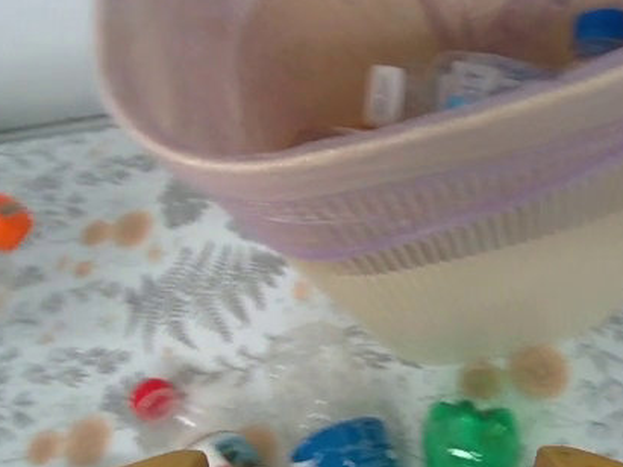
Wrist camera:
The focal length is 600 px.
What's the distance from my viewpoint to the surface at (59, 387)? [inches] Roughly is fine. Number only.
21
What's the distance from my viewpoint to the surface at (81, 194)? [inches] Roughly is fine. Number only.
25
What's the distance from my viewpoint to the surface at (347, 59)? [inches] Roughly is fine. Number only.
16
What's the distance from my viewpoint to the surface at (250, 394)? [inches] Roughly is fine. Number only.
18
